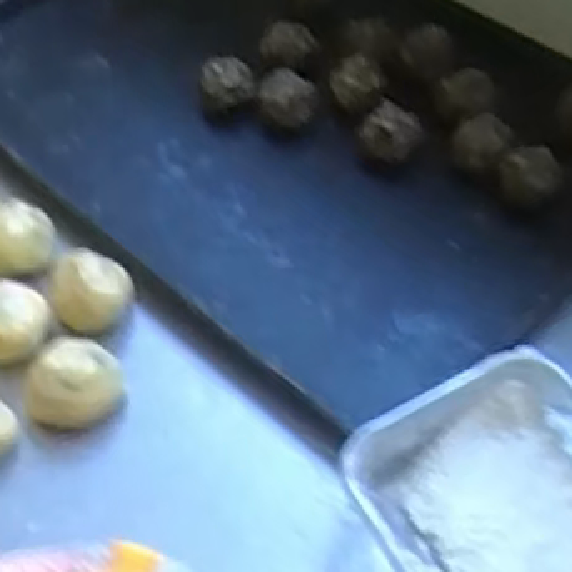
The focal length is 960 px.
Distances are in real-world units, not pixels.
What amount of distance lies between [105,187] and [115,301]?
13.1cm

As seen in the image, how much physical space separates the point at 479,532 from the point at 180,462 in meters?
0.197

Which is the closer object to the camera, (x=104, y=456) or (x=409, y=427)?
(x=409, y=427)

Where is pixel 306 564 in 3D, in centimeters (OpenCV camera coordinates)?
(1.2, 17.0, 58.9)

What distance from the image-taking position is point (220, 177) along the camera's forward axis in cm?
77.1

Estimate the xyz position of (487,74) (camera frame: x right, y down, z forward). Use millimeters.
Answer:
(166, -175, 783)

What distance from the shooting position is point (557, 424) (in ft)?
1.975

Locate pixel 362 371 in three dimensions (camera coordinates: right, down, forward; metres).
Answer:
(0.055, 0.061, 0.687)

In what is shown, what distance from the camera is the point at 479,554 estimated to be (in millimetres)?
567

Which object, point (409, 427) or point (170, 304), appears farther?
point (170, 304)

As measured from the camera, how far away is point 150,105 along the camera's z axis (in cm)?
83.0

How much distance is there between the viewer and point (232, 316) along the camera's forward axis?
0.717 metres

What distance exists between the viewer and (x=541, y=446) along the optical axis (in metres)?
0.604

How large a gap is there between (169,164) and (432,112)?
21.9cm

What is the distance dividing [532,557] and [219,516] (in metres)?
0.193

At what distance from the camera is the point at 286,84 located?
2.673 feet

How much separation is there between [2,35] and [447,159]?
436 millimetres

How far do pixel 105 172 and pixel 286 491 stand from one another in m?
0.318

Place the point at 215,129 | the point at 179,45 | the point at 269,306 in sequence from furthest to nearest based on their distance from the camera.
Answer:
the point at 179,45
the point at 215,129
the point at 269,306

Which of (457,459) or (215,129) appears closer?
(457,459)

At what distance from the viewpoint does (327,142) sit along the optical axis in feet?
2.567

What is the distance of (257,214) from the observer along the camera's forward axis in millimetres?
750

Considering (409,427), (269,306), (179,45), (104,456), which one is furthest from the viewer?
(179,45)
